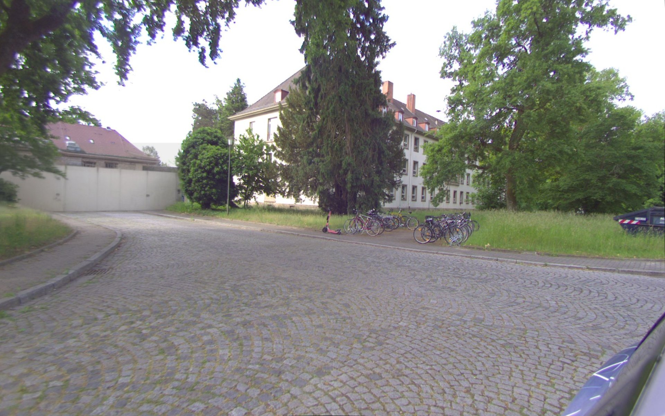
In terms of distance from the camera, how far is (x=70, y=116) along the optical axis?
30408 millimetres

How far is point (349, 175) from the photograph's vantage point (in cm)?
2060

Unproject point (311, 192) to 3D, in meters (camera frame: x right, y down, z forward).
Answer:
(-1.03, -0.70, 22.07)

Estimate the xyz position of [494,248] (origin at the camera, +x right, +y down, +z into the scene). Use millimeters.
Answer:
(5782, 1485, 11971)

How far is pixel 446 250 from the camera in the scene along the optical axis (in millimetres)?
11531

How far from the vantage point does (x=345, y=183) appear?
21.2 m

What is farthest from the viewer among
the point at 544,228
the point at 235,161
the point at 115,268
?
the point at 235,161

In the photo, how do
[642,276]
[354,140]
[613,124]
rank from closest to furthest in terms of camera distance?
[642,276]
[354,140]
[613,124]

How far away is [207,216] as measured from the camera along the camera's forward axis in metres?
24.9

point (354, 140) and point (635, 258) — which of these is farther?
point (354, 140)

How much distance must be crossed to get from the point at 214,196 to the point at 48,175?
67.7 metres

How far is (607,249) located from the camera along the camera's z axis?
11.4 meters

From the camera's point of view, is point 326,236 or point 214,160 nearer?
point 326,236

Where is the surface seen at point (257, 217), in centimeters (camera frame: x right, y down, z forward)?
(-452, 80, 2191)

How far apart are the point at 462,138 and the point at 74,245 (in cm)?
3188

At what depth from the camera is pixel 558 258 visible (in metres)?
10.5

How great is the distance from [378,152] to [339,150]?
2.76 metres

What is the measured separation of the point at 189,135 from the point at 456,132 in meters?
23.1

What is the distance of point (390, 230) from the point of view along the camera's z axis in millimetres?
17955

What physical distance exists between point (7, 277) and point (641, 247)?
17.0 metres

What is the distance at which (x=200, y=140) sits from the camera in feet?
89.3

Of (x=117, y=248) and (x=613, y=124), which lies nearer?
(x=117, y=248)

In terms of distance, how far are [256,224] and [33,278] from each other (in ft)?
46.4
